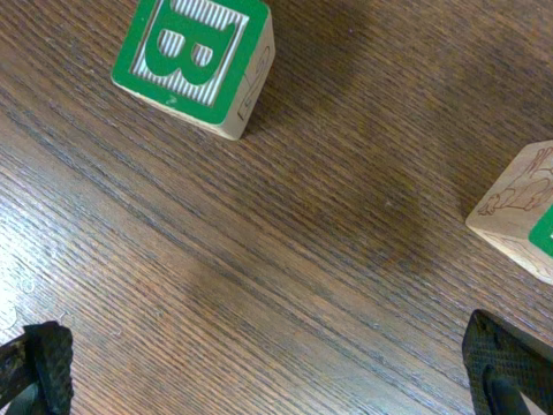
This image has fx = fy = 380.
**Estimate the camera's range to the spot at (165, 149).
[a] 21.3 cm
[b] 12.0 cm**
[b] 12.0 cm

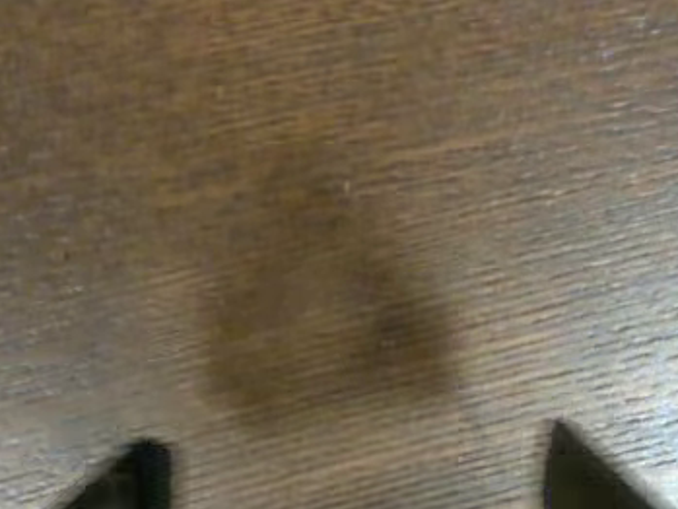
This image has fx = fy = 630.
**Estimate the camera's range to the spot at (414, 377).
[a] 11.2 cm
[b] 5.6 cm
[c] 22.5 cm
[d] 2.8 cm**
[a] 11.2 cm

